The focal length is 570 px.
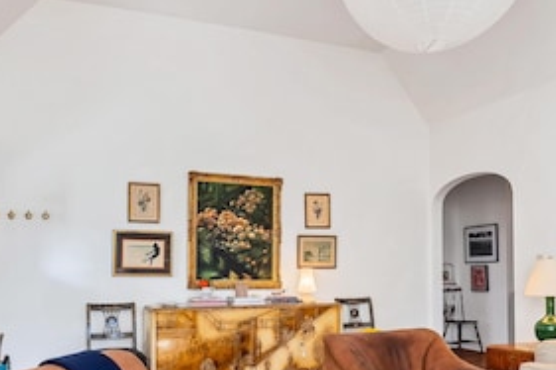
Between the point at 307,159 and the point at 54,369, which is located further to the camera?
the point at 307,159

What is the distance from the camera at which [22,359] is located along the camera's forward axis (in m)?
4.81

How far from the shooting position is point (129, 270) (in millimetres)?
5272

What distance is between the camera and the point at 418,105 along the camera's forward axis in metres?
6.75

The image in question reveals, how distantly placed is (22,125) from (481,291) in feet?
20.8

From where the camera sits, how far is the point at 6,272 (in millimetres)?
4867

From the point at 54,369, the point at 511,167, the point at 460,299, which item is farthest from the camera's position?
the point at 460,299

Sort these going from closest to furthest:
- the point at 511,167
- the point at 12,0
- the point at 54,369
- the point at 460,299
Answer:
1. the point at 54,369
2. the point at 12,0
3. the point at 511,167
4. the point at 460,299

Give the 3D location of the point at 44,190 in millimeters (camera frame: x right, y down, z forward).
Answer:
(-2080, 79, 5110)

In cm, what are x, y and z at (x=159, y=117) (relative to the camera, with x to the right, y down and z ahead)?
(-114, -61, 564)

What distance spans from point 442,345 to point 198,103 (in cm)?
330

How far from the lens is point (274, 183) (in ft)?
19.5

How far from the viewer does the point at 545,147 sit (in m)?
5.24

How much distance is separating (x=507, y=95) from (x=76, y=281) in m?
4.41

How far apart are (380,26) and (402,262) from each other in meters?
3.86

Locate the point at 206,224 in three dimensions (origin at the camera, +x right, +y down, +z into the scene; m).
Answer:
(-0.70, 0.41, 5.60)

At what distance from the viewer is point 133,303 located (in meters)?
5.22

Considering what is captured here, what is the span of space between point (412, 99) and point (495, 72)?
50.0 inches

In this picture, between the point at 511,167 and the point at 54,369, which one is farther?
the point at 511,167

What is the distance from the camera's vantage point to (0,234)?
491 cm

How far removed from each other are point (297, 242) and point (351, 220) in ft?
2.29

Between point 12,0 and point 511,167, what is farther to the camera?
point 511,167

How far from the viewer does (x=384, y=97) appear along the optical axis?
6676 mm
